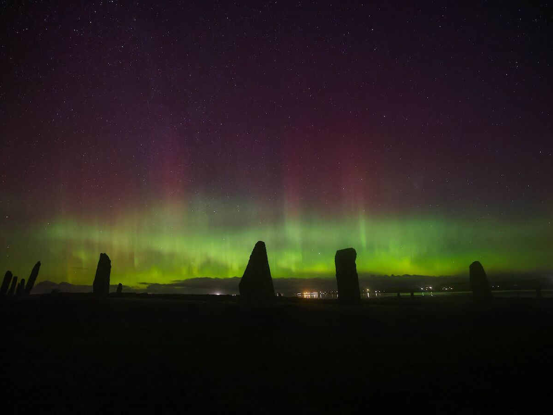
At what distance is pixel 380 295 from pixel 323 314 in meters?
51.4

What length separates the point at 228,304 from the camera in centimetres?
1484

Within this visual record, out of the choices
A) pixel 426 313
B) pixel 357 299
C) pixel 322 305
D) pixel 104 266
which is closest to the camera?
pixel 426 313

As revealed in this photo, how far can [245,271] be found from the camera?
2040 centimetres

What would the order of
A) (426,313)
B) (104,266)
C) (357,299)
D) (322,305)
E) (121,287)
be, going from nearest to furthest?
(426,313), (322,305), (357,299), (104,266), (121,287)

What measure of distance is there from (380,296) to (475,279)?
107 ft

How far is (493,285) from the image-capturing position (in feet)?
146

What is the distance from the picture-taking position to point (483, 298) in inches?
889

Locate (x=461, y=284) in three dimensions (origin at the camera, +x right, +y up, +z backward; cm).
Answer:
(3766, -1574, -6181)

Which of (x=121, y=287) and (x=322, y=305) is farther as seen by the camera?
(x=121, y=287)

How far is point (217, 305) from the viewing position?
1400 cm

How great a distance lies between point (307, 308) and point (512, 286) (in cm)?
4111

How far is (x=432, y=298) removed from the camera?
26934 millimetres

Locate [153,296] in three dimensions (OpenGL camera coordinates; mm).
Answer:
(-9527, -6949, -23908)

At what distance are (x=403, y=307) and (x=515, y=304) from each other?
8209 millimetres

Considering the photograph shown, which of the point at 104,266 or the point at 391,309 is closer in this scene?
the point at 391,309

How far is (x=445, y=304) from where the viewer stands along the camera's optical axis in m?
18.3

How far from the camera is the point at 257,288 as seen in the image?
19.5 metres

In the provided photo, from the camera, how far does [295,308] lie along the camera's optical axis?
13.0m

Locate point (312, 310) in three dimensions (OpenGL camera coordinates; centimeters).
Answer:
(153, -436, -1295)

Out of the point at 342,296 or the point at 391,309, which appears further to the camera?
the point at 342,296

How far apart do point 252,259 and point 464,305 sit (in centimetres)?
1283

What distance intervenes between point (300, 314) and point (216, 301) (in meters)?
6.94
